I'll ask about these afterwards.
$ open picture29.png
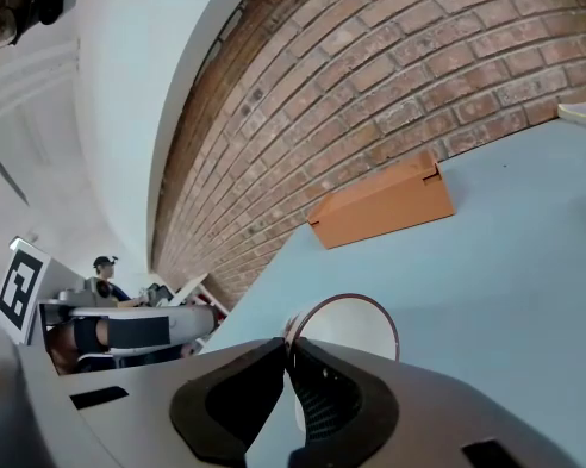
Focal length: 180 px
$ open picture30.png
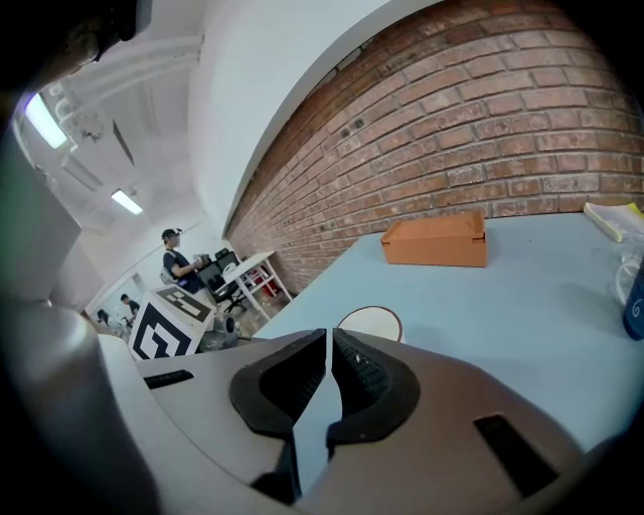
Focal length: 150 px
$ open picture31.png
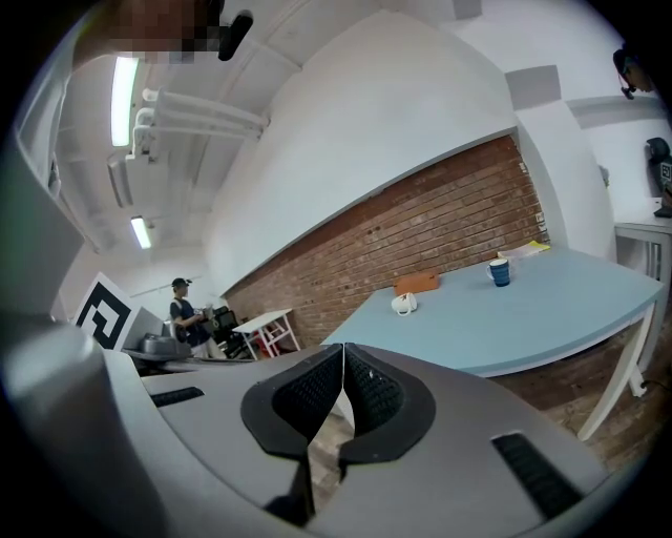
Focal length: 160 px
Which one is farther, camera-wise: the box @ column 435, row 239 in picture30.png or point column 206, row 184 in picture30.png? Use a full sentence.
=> Of the box @ column 435, row 239 in picture30.png and point column 206, row 184 in picture30.png, the more remote from the camera is point column 206, row 184 in picture30.png.
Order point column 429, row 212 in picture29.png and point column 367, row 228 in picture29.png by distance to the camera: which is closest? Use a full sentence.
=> Between point column 429, row 212 in picture29.png and point column 367, row 228 in picture29.png, the lens is nearest to point column 429, row 212 in picture29.png.
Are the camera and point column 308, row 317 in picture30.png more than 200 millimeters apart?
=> Yep
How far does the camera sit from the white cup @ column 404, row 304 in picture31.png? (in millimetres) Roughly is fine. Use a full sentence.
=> From the look of it, the white cup @ column 404, row 304 in picture31.png is 621 millimeters from the camera.
